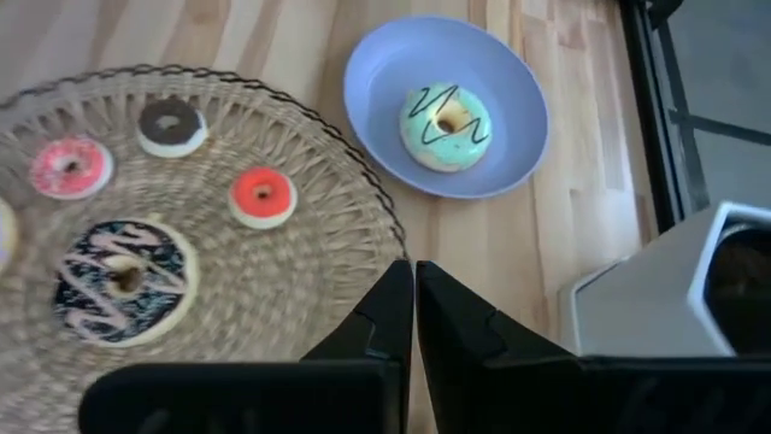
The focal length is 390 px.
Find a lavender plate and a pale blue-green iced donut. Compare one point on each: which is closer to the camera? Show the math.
Lavender plate: pixel (424, 50), depth ≈ 39.1 cm
Pale blue-green iced donut: pixel (446, 125), depth ≈ 35.3 cm
Compare the depths: 35.3 < 39.1
Closer: pale blue-green iced donut
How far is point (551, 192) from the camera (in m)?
0.38
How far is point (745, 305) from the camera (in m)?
0.22
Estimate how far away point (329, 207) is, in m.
0.32
